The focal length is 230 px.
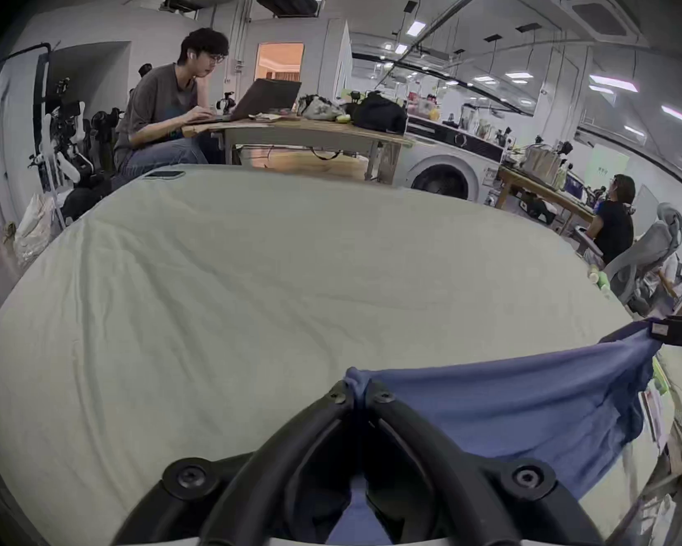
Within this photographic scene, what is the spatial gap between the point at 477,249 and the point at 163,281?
2.195 feet

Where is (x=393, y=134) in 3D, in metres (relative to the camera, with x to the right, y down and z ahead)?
(0.231, -0.637, 0.945)

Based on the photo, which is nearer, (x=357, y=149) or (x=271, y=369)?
(x=271, y=369)

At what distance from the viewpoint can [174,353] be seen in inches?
8.82

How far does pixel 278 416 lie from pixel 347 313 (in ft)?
0.531

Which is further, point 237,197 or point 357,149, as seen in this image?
point 357,149

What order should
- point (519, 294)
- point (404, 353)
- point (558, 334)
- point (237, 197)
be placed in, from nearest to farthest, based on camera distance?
point (404, 353) < point (558, 334) < point (519, 294) < point (237, 197)

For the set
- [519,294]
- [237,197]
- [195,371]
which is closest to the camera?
[195,371]

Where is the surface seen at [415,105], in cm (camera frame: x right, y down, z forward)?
(40.5, -95.8, 107.6)

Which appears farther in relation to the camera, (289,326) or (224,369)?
(289,326)

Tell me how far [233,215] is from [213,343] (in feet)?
1.076

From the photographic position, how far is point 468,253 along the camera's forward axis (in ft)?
1.667

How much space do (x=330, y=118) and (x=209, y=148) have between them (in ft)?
2.028

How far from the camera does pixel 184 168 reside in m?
0.745

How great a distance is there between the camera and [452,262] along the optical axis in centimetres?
46.0

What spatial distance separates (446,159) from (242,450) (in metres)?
1.323

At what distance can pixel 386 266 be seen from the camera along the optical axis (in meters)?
0.415

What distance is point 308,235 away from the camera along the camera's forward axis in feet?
1.500

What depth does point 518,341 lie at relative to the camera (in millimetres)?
307

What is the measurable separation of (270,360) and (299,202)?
0.435 m

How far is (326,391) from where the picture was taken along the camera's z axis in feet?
0.751

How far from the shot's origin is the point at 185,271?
0.327m

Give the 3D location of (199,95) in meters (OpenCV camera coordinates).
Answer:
(-0.716, -0.875, 0.815)
